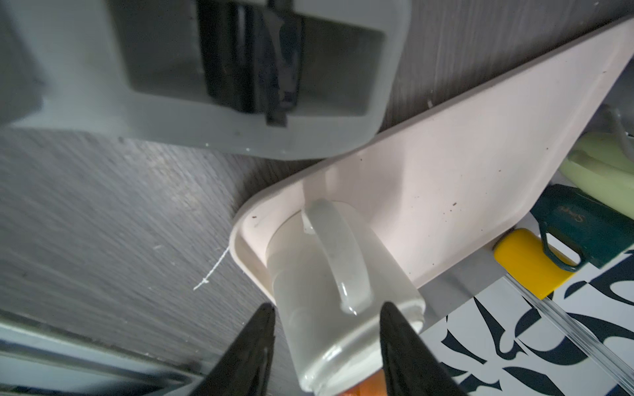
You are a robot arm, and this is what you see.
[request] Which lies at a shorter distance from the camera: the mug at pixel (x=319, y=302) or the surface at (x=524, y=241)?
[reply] the mug at pixel (x=319, y=302)
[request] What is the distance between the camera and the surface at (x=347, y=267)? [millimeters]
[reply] 96 mm
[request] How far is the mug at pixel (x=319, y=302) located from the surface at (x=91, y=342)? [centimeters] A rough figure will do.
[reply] 15 cm
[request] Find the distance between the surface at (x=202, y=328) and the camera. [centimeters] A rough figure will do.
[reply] 18 cm
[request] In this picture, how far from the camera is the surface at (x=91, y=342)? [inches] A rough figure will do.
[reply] 6 in
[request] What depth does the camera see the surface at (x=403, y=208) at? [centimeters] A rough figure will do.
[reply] 21 cm
